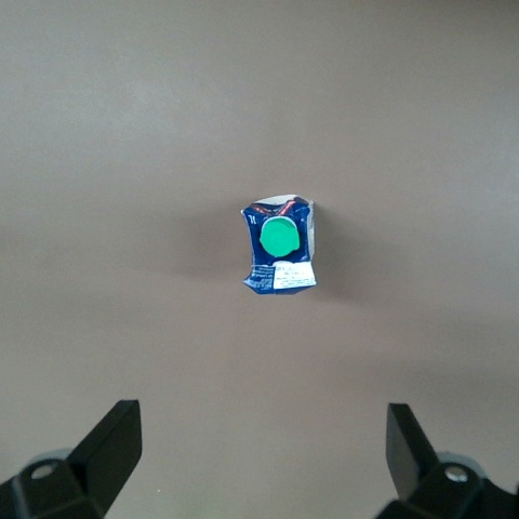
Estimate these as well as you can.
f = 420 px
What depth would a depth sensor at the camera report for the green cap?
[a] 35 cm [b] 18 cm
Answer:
[a]
